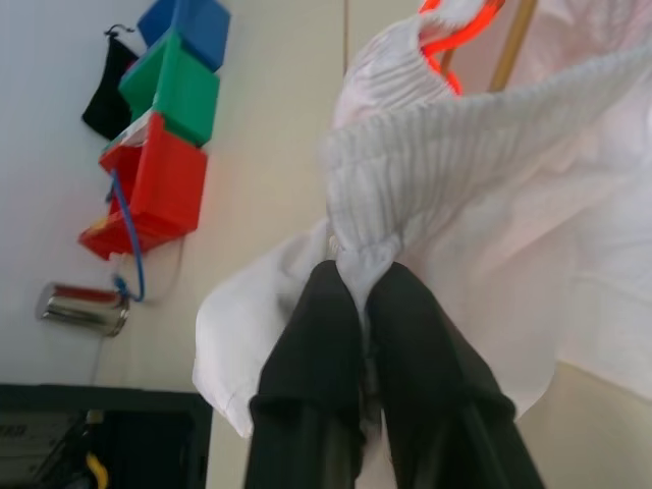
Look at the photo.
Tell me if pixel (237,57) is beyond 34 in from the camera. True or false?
False.
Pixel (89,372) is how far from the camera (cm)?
51.1 cm.
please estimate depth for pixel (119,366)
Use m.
0.476 m.
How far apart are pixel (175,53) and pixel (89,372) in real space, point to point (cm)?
41.5 cm.
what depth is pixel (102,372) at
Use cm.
50.4 cm.
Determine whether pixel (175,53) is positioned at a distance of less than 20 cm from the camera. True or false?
False.
